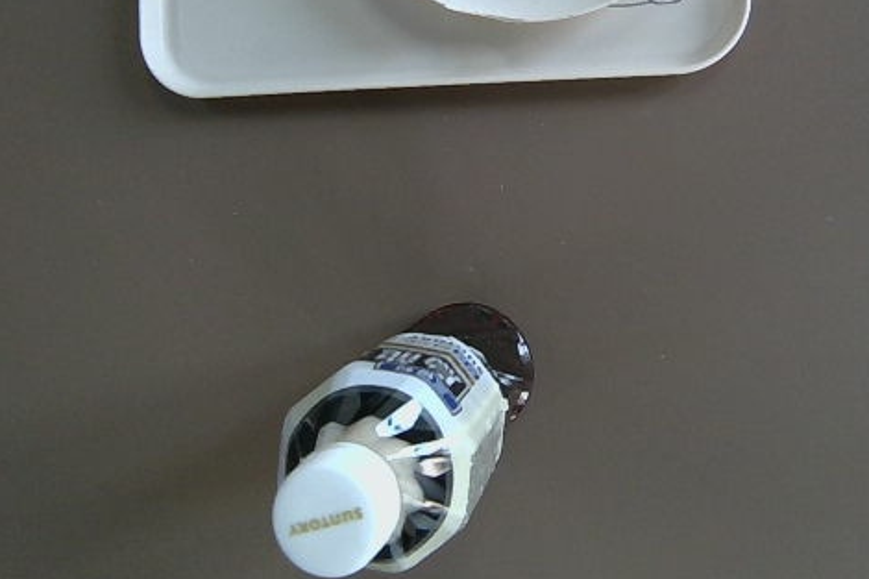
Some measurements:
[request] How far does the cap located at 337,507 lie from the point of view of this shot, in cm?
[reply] Approximately 21.6 centimeters.
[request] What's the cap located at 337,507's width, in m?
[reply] About 0.030 meters, judging by the image.
